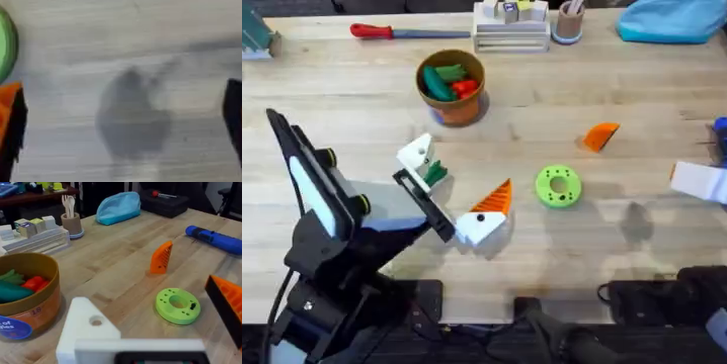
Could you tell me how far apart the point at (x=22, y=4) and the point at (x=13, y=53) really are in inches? 1.8
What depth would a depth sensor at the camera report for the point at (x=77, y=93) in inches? 15.0
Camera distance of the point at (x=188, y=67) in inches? 14.5
